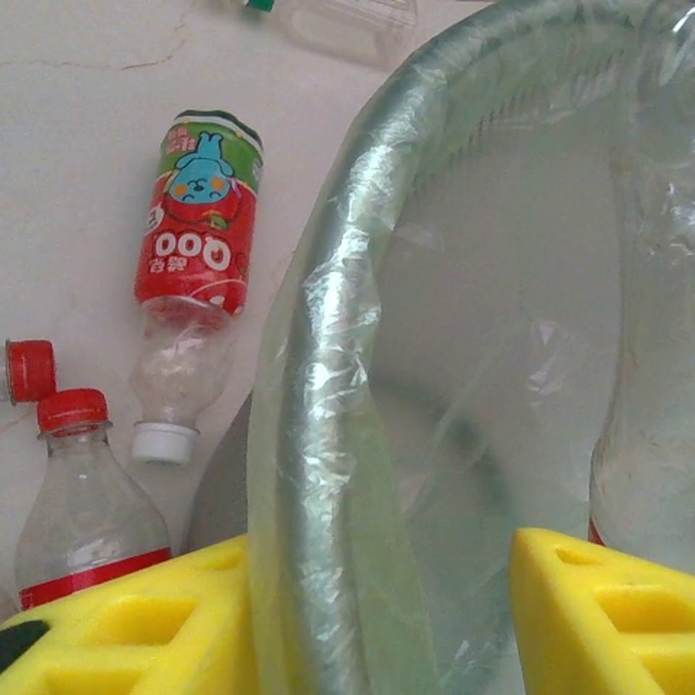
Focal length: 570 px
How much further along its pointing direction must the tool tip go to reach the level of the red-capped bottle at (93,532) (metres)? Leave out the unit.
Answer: 0.117
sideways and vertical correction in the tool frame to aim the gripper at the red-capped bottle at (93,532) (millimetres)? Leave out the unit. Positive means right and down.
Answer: [-131, 107]
